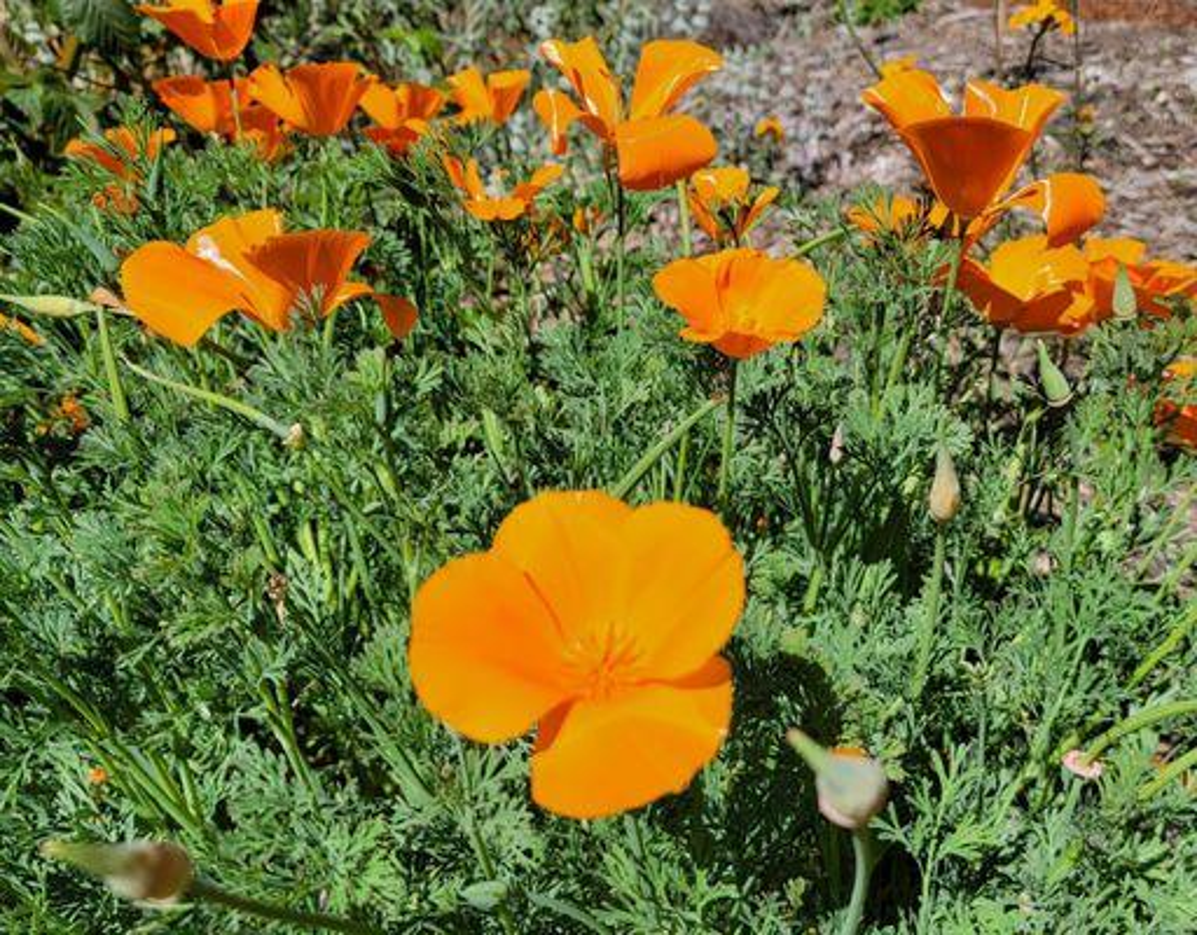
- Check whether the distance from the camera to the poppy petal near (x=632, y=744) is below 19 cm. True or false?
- False
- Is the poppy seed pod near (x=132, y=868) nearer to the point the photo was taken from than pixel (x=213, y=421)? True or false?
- True
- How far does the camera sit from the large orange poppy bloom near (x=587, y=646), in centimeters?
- 33.8 cm
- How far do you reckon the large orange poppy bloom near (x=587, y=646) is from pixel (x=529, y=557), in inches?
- 0.9 in
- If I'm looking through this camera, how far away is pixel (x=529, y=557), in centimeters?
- 33.4 cm
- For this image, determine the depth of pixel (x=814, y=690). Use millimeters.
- 397 mm
